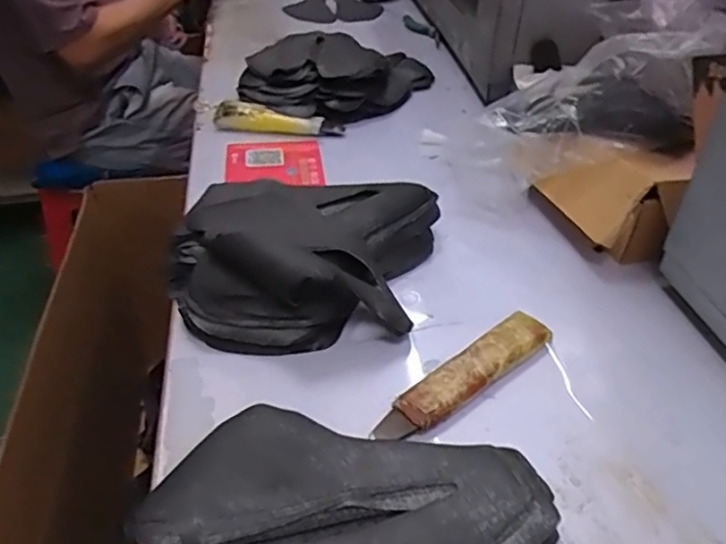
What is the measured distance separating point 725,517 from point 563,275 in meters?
0.28

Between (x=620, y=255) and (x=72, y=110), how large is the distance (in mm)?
1131

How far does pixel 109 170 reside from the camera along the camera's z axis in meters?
1.36

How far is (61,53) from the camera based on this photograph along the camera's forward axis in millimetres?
1110

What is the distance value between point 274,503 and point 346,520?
48 mm

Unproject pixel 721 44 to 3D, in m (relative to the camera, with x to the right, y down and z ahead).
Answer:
(0.335, -0.213, 0.562)

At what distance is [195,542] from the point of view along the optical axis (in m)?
0.36

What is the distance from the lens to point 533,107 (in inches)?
25.46

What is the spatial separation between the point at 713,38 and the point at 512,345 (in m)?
0.35

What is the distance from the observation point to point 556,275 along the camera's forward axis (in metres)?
0.63

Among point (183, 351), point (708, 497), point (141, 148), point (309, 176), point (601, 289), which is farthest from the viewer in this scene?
point (141, 148)

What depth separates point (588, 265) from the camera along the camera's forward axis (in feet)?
2.07

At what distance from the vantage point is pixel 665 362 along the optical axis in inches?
21.11

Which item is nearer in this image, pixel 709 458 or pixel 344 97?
pixel 709 458

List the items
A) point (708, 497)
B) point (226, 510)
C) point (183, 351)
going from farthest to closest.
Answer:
point (183, 351) → point (708, 497) → point (226, 510)

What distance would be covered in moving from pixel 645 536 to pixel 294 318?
0.29 m

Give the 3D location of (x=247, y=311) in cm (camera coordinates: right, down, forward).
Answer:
(-9.6, 3.3, 50.2)

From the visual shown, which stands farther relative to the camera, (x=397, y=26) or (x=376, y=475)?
(x=397, y=26)

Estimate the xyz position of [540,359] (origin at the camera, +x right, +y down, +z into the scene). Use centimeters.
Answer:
(15.2, 7.5, 51.7)

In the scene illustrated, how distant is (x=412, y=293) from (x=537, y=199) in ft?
0.65

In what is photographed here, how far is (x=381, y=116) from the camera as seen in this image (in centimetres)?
86.9

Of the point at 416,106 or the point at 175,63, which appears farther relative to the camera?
the point at 175,63

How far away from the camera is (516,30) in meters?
0.83
